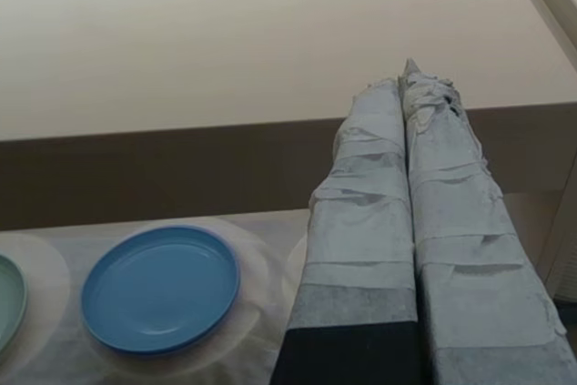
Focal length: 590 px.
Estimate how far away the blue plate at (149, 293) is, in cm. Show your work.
Physical size ≈ 19.0 cm
Opposite edges: (83, 310), (239, 271)
Apparent size = √((239 − 83)² + (310 − 271)²) = 161 px
Depth = focal length × physical size ÷ apparent size = 590 × 19.0 ÷ 161 = 69.6 cm
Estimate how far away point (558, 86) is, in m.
0.40
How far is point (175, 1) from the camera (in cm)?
49.1
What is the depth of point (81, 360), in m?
0.68
